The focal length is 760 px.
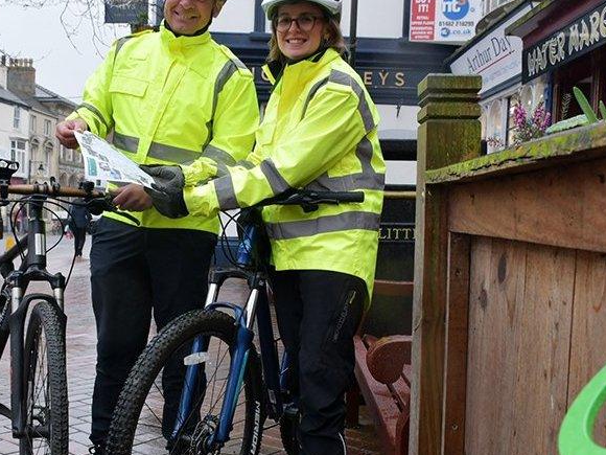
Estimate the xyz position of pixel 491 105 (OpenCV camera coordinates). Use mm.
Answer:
(2928, -1899, 11933)

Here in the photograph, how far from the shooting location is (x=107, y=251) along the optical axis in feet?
10.0

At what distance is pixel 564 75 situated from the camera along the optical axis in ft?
30.2

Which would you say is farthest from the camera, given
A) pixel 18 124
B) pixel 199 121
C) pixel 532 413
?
pixel 18 124

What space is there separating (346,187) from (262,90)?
12.1 m

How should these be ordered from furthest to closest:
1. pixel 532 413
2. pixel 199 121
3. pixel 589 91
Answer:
pixel 589 91
pixel 199 121
pixel 532 413

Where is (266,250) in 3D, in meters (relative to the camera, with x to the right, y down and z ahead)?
(-0.13, 0.08, 2.79)

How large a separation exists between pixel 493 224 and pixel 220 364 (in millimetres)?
1298

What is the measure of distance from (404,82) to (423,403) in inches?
498

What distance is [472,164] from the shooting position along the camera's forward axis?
1.67 meters

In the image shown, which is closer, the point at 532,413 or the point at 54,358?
the point at 532,413

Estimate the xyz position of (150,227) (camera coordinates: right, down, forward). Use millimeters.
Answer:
(-605, 0, 3014)

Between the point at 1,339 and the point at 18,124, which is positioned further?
the point at 18,124

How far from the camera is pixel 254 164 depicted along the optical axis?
2838mm

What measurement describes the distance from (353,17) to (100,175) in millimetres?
8387

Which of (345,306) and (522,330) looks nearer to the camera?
(522,330)

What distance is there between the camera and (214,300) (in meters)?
2.69

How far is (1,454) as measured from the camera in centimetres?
353

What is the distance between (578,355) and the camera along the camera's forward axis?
1334 millimetres

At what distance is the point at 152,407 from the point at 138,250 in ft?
2.31

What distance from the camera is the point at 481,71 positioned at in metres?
11.6

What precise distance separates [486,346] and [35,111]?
2130 inches

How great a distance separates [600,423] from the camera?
1266mm
